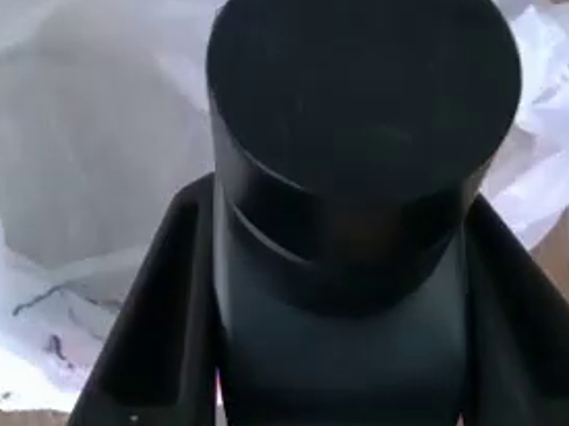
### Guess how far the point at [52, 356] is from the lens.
Roughly 27.4 centimeters.

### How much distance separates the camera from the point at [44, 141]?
Around 34.3 centimeters.

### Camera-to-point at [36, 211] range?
33.3 centimeters or so.

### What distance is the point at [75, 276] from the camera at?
It's about 32.9 centimeters away.

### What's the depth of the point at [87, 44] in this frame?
I'd say 35.7 centimeters.

